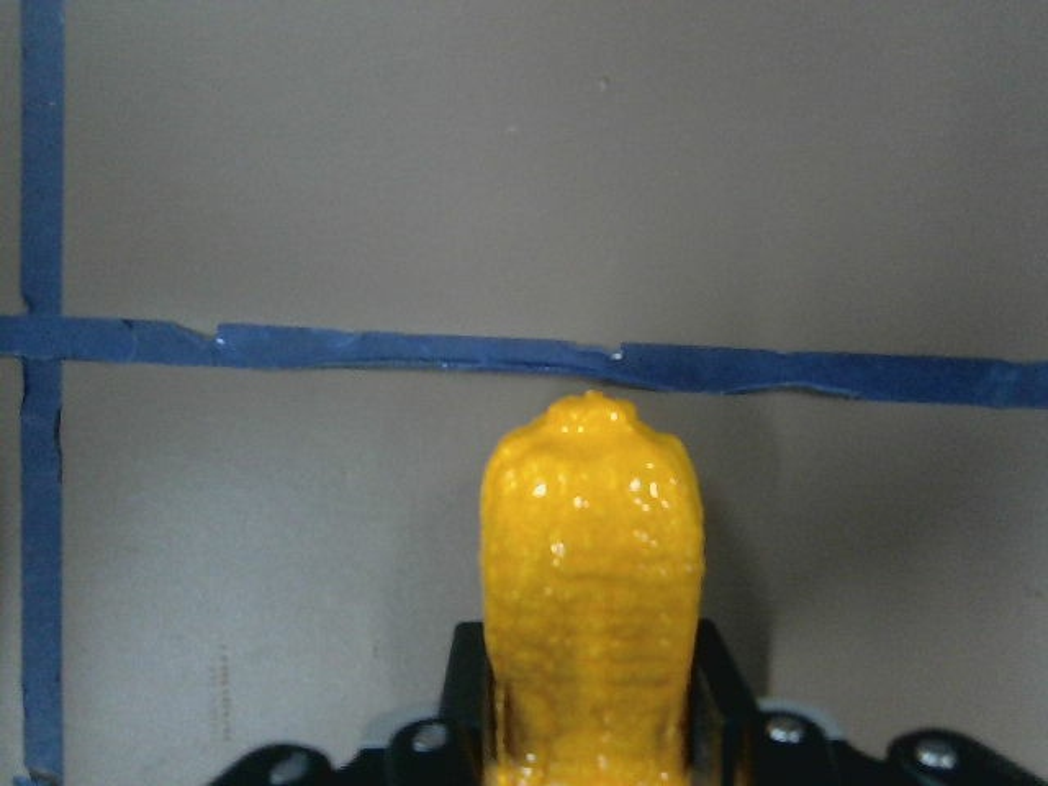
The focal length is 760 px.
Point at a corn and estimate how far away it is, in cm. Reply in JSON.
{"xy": [591, 508], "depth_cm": 12.9}
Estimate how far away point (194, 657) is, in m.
0.172
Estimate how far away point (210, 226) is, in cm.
16.4
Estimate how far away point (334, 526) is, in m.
0.167
